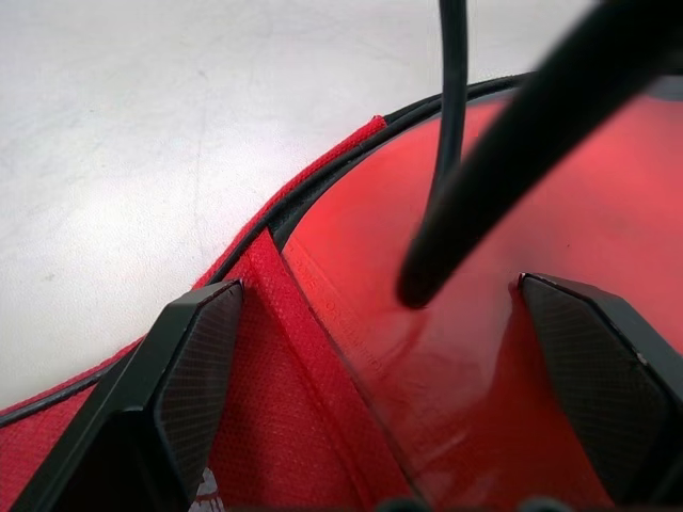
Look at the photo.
> is point 307,210 closer than 0.19 meters to the camera
Yes.
> Compared to point 292,401, how much farther from the lens is point 83,42?
0.085 meters.
> Calculate the distance from point 73,82 to point 83,42.
0.024 meters.
> So how far away from us is point 434,315 in this picture?
0.098 meters.
> What's the distance to point 73,82 from the camera position?
0.166 meters.
